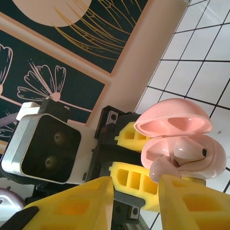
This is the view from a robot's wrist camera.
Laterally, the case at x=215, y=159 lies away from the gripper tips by 1.6 inches right.
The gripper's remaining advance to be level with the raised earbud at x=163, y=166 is 0.5 inches.
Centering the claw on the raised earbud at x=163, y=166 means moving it 0.6 inches right and 0.0 inches up.
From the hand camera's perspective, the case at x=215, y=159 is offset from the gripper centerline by 0.3 inches up.
